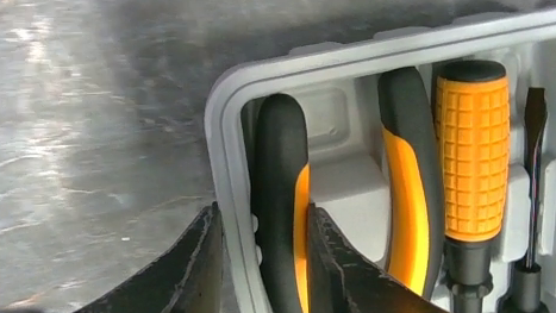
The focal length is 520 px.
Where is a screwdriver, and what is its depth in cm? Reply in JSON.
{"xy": [472, 94], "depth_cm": 14.7}
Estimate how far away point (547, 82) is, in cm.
16.4
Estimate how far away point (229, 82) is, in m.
0.134
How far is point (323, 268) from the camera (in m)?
0.100
